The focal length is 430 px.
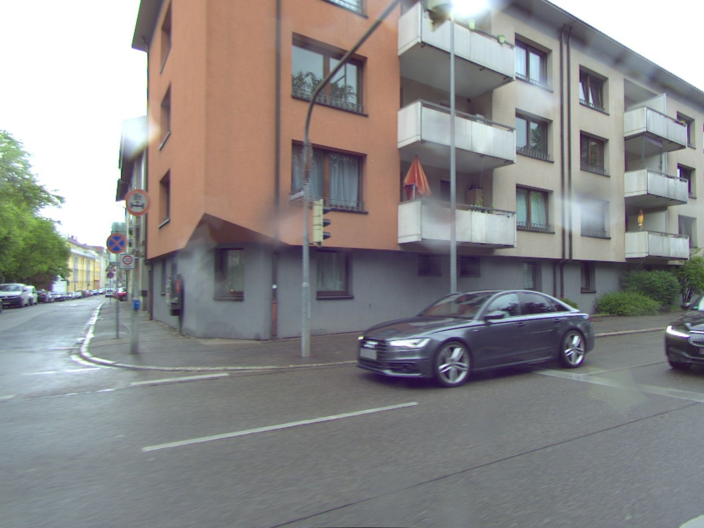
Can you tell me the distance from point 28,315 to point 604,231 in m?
27.8

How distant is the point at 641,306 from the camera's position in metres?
19.1

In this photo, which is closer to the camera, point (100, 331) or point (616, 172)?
point (100, 331)

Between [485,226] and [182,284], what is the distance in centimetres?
952

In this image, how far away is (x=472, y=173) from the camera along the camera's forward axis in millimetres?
16090

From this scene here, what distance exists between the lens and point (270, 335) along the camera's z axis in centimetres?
1127

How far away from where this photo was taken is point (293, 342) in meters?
11.2

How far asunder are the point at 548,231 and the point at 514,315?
11371 millimetres

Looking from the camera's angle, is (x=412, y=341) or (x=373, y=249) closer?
(x=412, y=341)

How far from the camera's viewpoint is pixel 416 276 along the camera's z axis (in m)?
14.0

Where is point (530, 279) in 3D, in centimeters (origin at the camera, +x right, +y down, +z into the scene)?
(739, 60, 1766)

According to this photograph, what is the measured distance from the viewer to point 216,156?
10.4 metres

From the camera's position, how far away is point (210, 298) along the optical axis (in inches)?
460

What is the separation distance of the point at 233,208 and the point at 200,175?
1.01 meters

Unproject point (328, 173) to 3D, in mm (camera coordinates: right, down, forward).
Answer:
(-657, -2489, 12394)

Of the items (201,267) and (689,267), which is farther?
(689,267)

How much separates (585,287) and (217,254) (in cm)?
1619

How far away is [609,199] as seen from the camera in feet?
64.6

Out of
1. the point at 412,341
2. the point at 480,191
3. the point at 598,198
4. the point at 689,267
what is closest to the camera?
the point at 412,341

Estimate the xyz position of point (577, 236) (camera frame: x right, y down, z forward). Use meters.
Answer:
(9.63, -1.12, 18.21)

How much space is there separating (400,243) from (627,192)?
44.8 feet

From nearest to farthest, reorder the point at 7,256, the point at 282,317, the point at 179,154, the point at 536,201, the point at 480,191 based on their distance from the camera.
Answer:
the point at 282,317, the point at 179,154, the point at 480,191, the point at 536,201, the point at 7,256

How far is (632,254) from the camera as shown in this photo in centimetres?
2056
